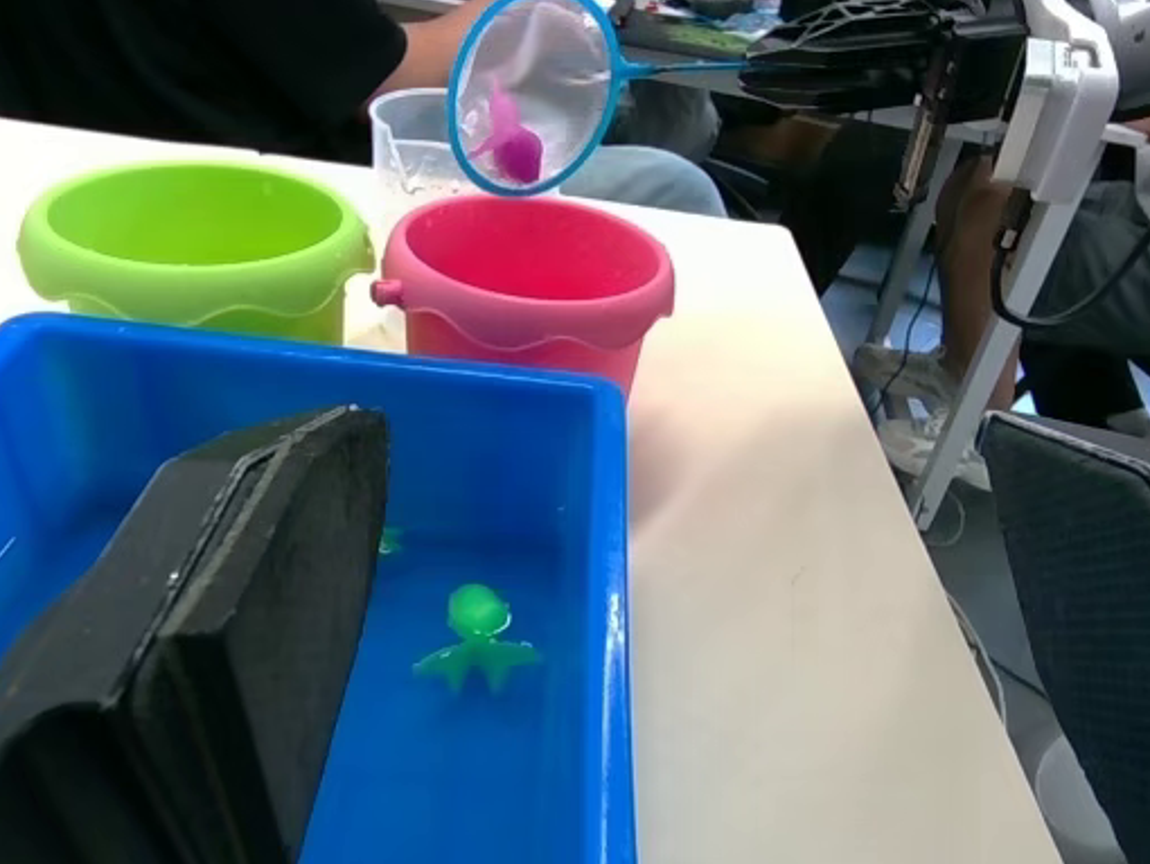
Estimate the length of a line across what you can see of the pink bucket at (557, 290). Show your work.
Physical size ≈ 11.1 cm
Edges: (386, 254), (668, 314)
Size in pixels = √((668 - 386)² + (314 - 254)²) = 288 px
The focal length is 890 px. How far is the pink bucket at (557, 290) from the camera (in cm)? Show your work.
Distance from the camera = focal length · physical size / size in pixels = 890 · 11.1 / 288 = 34.3 cm
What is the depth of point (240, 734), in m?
0.062
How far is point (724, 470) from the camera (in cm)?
42.3
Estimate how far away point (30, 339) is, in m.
0.276
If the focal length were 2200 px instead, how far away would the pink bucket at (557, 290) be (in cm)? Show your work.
Distance from the camera = focal length · physical size / size in pixels = 2200 · 11.1 / 288 = 84.8 cm
